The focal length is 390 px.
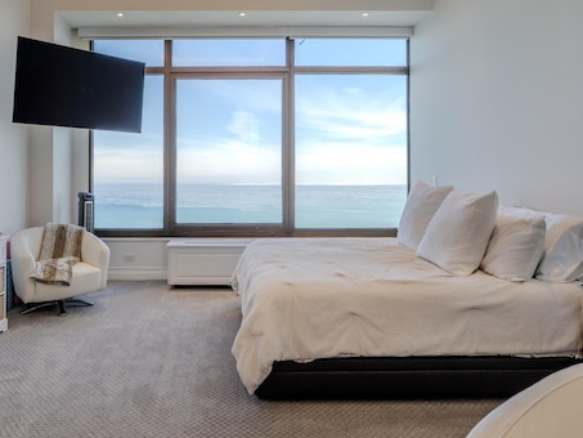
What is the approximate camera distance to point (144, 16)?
421 centimetres

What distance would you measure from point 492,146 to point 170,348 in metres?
3.22

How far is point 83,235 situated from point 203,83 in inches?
94.4

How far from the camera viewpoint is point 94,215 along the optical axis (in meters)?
4.62

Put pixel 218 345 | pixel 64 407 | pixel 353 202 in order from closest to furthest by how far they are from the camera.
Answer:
pixel 64 407 → pixel 218 345 → pixel 353 202

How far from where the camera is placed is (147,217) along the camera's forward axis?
4.82m

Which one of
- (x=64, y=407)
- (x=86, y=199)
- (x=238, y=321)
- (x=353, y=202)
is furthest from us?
(x=353, y=202)

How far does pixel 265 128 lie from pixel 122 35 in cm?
211

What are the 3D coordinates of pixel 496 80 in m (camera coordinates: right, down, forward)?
(1.75, -1.21, 3.55)

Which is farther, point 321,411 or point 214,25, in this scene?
point 214,25

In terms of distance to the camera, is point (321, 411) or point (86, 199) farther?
point (86, 199)

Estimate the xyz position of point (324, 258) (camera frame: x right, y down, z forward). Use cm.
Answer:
(24, 29, 302)

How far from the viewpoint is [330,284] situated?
2272mm

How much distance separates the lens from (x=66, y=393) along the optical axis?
2213 millimetres

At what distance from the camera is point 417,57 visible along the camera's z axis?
16.2ft

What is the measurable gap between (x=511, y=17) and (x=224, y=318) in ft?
11.5

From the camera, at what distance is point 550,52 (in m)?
3.00

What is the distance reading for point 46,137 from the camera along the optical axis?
4.03 meters

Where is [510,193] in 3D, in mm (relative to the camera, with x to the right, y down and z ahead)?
(1789, -219, 3468)

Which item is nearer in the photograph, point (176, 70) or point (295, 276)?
point (295, 276)

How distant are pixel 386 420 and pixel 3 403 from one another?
2111 mm

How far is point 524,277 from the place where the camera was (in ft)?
8.26

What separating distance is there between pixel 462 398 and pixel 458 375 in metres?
0.18
